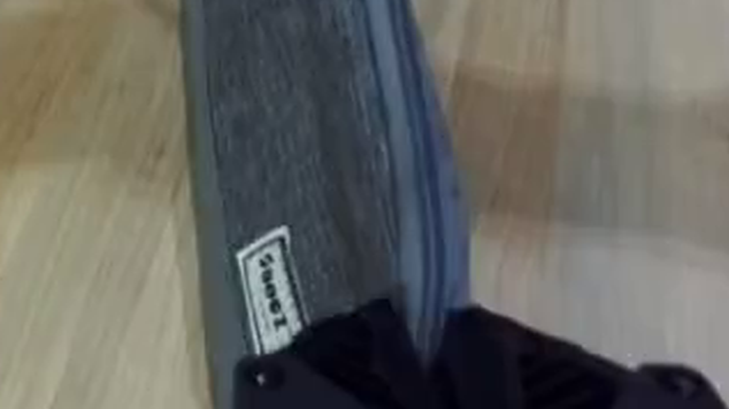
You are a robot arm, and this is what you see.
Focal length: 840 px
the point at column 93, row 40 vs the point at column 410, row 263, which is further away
The point at column 93, row 40.

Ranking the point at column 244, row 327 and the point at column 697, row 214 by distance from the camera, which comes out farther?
The point at column 697, row 214.

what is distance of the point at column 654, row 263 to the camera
About 0.338 m.

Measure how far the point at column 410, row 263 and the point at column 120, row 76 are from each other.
About 0.158 m.

